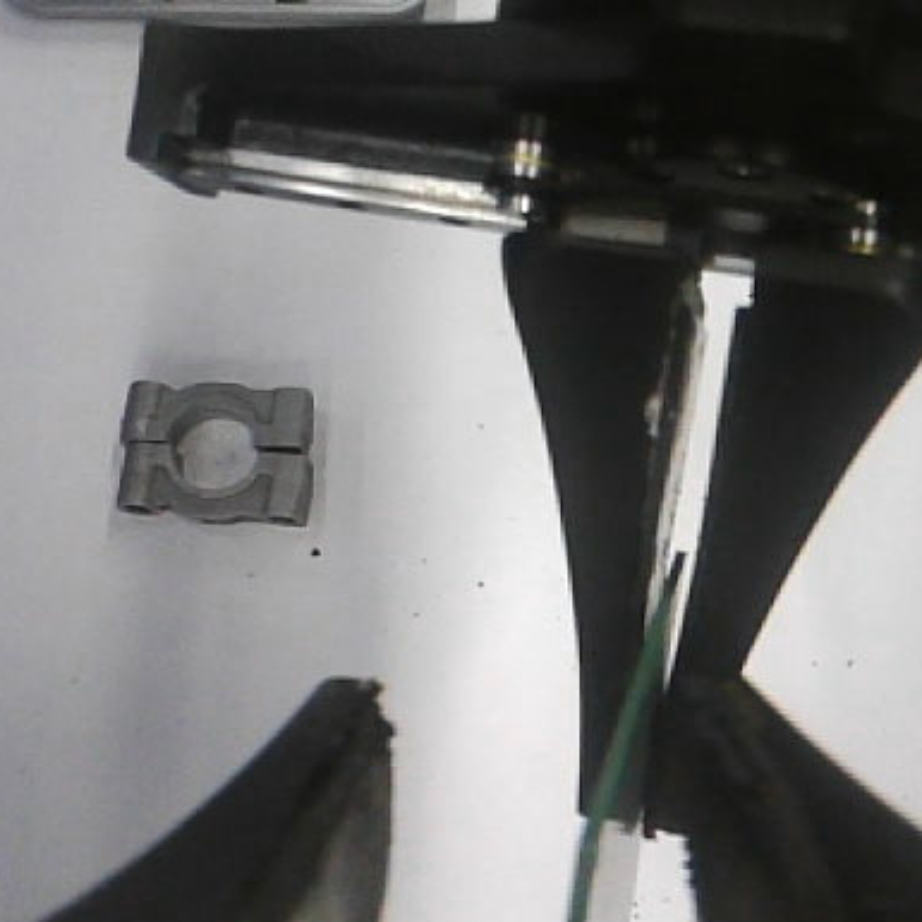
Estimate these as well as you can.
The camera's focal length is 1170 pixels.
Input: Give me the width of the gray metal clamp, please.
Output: 2 inches.
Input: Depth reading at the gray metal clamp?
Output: 13 inches.
